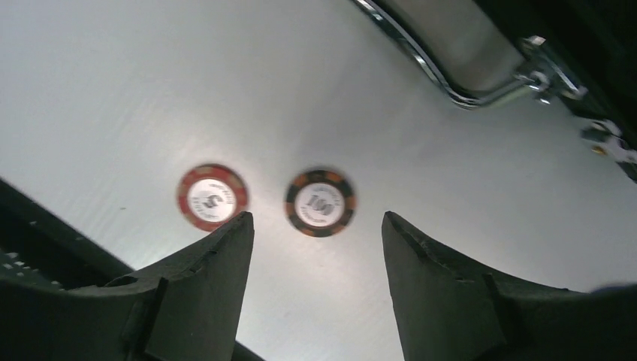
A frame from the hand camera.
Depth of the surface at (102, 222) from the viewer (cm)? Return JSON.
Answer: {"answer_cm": 19.2}
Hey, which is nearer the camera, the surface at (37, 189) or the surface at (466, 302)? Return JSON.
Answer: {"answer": "surface at (466, 302)"}
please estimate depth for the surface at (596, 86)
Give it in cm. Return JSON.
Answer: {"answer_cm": 12.8}
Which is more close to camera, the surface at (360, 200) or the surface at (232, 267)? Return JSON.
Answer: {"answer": "surface at (232, 267)"}
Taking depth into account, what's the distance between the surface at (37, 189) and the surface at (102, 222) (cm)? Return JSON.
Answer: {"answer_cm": 4.0}
